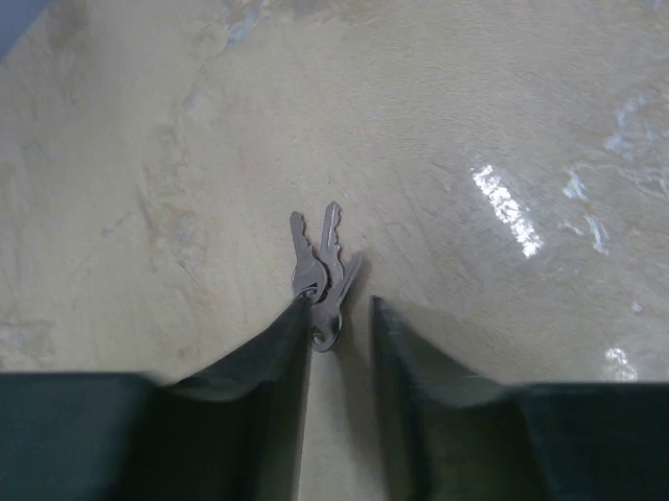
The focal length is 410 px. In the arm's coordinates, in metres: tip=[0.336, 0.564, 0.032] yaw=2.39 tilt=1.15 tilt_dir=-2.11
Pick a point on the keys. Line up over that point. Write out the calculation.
Keys: pixel (320, 276)
Where the gripper would land: (350, 308)
Error right in the picture ~ -0.011 m
Error up in the picture ~ 0.013 m
Picture right, in the arm's axes = (cos(yaw), sin(yaw)) = (cos(2.39), sin(2.39)) = (-0.731, 0.683)
Picture up, in the arm's axes = (-sin(yaw), cos(yaw)) = (-0.683, -0.731)
Move = error right * picture right + error up * picture up = -0.011 * (-0.731, 0.683) + 0.013 * (-0.683, -0.731) = (-0.001, -0.017) m
New position = tip + move = (0.336, 0.564) + (-0.001, -0.017) = (0.335, 0.547) m
Distance to move = sqrt((-0.001)**2 + (-0.017)**2) = 0.017 m
Lined up before the move (within 0.02 m)? 0.017 < 0.02, so yes
